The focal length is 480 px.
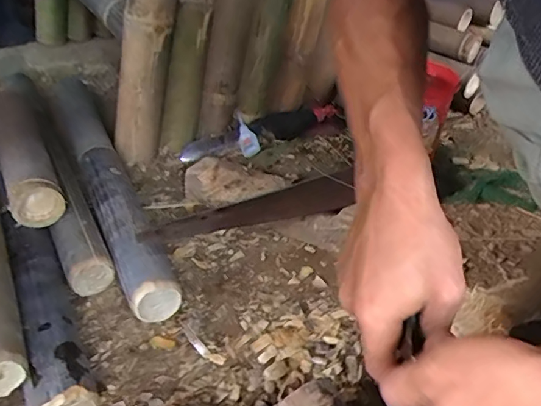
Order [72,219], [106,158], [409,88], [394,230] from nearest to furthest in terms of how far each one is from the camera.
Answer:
[394,230]
[409,88]
[72,219]
[106,158]

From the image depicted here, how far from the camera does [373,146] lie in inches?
12.45

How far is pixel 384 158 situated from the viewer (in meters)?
0.31

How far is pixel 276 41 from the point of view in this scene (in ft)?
2.85

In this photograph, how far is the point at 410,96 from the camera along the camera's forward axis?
0.33m

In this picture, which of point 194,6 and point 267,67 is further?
point 267,67

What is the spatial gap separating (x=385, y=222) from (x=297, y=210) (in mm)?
385

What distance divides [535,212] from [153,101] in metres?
0.63

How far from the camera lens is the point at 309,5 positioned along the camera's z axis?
87.3cm

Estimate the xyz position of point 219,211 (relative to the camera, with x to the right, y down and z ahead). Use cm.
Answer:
(-6.9, 1.2, 64.4)

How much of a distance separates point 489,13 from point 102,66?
91.2cm

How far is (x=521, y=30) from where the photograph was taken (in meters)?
0.21

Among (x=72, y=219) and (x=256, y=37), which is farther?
(x=256, y=37)

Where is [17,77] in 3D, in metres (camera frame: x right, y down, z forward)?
(-0.513, -0.256, 0.970)

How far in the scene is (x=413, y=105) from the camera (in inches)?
12.71

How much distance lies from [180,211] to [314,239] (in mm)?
213

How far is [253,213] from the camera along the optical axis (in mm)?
653

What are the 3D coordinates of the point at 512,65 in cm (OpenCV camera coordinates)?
(11.1, -6.3, 21.9)

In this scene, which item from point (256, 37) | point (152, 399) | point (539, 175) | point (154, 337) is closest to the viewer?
point (539, 175)

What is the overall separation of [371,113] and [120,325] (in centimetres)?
39.1

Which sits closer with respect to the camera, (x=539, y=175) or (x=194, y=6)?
(x=539, y=175)

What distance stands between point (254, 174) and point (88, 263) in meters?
0.30

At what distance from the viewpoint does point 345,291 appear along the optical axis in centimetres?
30.7
